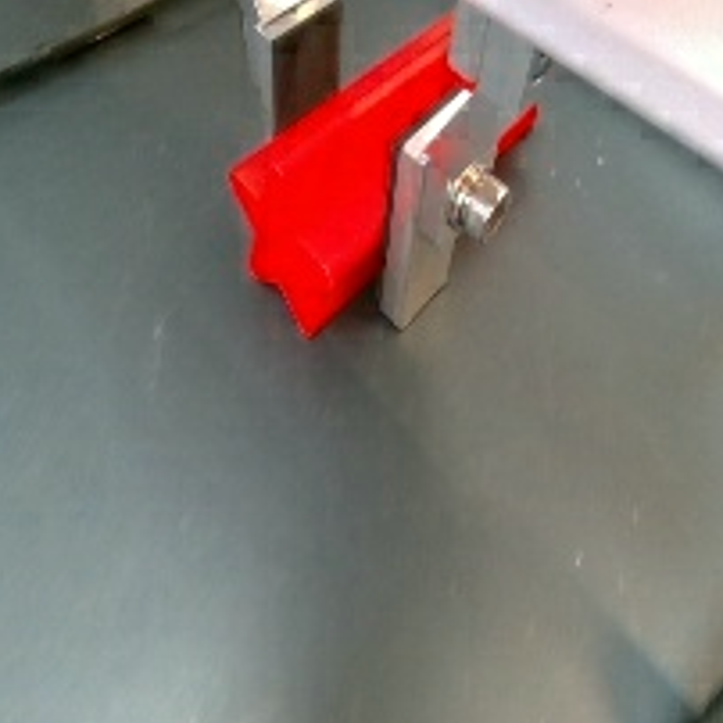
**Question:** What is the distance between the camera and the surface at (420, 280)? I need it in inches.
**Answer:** 5.3 in

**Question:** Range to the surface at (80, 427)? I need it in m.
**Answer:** 0.118 m

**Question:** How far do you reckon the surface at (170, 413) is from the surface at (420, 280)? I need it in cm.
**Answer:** 6.2 cm

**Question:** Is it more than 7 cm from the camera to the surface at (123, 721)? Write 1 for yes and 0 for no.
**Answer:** 1

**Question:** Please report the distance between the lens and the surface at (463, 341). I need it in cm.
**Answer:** 14.0 cm

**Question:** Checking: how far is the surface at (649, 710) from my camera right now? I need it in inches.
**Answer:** 4.2 in

